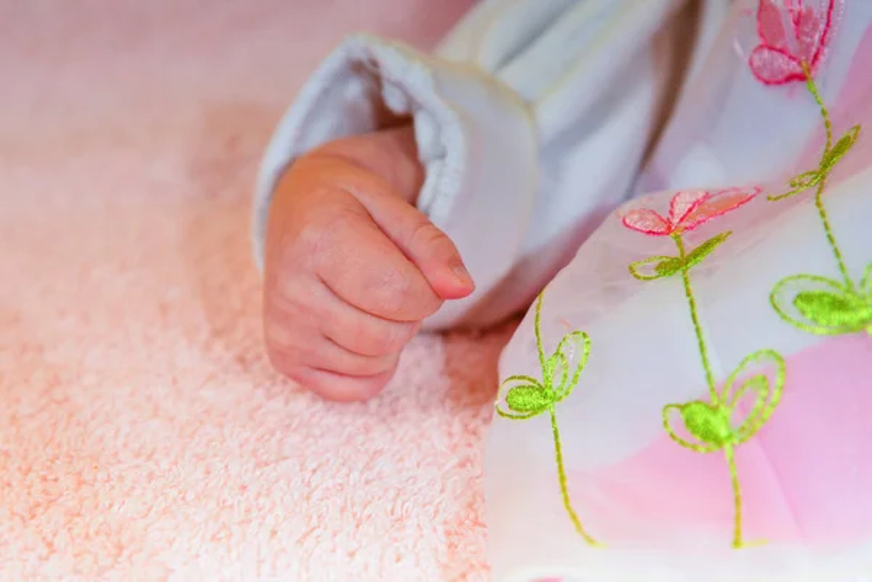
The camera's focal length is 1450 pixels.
Q: How wide is the sleeve cuff seen at (448,149), for grasping purposes?
A: around 2.3 inches
Q: Tell me the distance from the viewpoint to the sleeve cuff seen at (448,149).
A: around 11.2 inches
